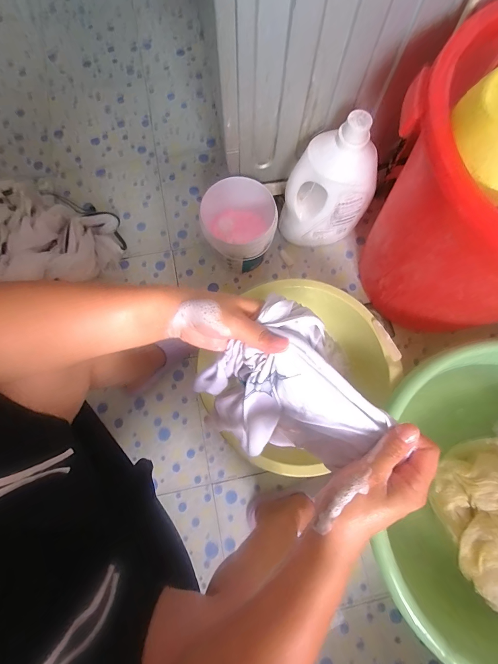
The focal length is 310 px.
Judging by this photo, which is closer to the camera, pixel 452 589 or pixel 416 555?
pixel 452 589

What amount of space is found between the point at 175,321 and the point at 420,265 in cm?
47.6

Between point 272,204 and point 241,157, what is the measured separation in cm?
13.0

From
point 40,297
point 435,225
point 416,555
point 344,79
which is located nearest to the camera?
point 40,297

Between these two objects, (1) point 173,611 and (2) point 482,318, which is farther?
(2) point 482,318

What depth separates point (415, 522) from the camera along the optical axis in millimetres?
770

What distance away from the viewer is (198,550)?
685mm

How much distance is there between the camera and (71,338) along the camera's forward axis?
0.940ft

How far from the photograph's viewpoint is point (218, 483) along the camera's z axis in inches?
28.64

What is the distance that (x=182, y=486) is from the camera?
2.362 ft

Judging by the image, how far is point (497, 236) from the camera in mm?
382

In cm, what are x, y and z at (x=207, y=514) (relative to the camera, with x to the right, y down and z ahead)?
(-9.4, 41.7, 71.3)

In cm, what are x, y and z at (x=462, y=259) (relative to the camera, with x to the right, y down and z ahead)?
(32.2, -10.9, 47.2)

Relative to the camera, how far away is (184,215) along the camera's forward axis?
892mm

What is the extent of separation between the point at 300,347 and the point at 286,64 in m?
0.50

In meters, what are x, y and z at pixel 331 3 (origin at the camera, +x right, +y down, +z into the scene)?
(0.115, -0.459, 0.436)

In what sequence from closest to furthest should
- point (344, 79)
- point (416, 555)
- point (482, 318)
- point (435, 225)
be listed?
point (435, 225) → point (344, 79) → point (482, 318) → point (416, 555)

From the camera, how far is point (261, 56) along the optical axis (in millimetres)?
490

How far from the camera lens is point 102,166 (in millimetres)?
935

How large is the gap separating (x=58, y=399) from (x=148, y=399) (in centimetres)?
41.3

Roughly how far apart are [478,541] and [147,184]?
3.672 feet

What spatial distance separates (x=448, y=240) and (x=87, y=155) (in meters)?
0.99
